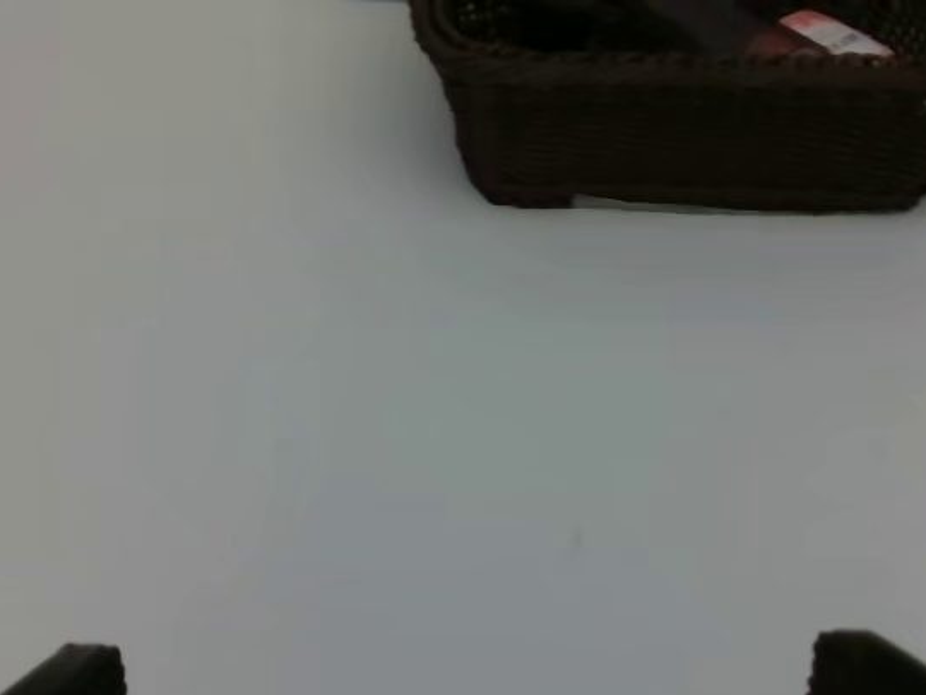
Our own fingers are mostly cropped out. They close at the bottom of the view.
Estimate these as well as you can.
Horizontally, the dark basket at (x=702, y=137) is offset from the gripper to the right.
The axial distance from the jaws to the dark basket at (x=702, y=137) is 0.39 m.
